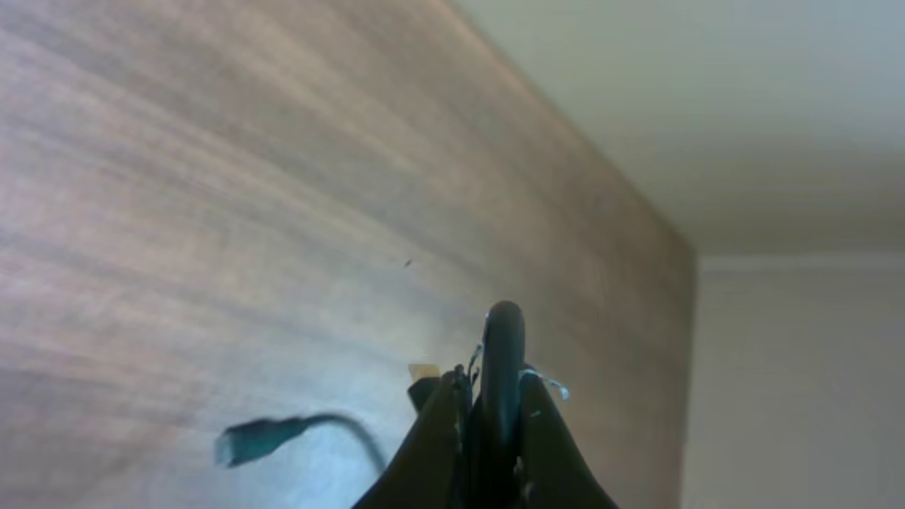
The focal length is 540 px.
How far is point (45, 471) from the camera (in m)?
0.258
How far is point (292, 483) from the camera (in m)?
0.351
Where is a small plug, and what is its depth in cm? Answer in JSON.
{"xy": [255, 437], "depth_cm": 33.6}
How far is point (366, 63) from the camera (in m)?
0.431
